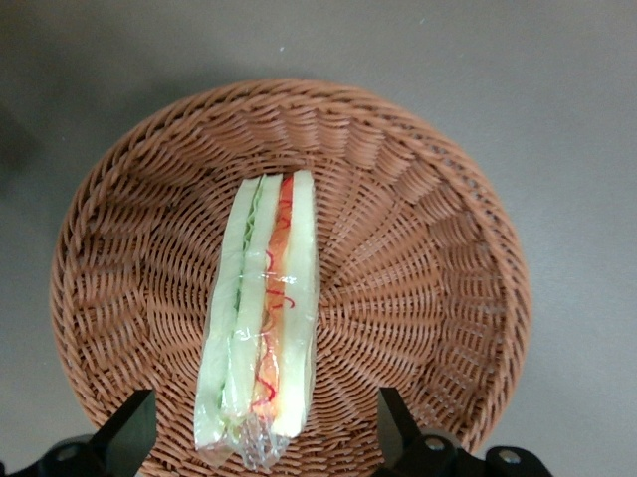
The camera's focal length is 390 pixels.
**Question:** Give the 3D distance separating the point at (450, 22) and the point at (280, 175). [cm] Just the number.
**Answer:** 14.5

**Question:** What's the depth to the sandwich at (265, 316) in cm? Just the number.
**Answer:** 18.1

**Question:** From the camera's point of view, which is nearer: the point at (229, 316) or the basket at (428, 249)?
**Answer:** point at (229, 316)

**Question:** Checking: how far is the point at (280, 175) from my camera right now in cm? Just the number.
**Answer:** 24.1

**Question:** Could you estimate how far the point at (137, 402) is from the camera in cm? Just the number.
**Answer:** 12.9

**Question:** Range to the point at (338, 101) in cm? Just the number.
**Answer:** 20.3

